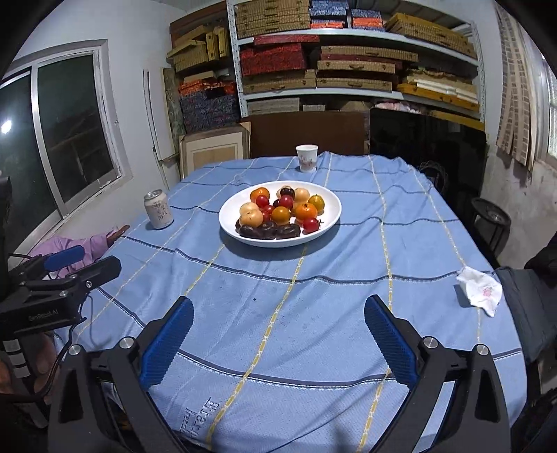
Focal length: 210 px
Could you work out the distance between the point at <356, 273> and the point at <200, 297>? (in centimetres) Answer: 24.8
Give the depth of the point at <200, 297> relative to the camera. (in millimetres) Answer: 313
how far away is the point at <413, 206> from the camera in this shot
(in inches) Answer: 17.9
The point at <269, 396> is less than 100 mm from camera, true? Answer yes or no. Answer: no
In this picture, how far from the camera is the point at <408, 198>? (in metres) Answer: 0.488
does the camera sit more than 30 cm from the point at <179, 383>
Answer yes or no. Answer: no
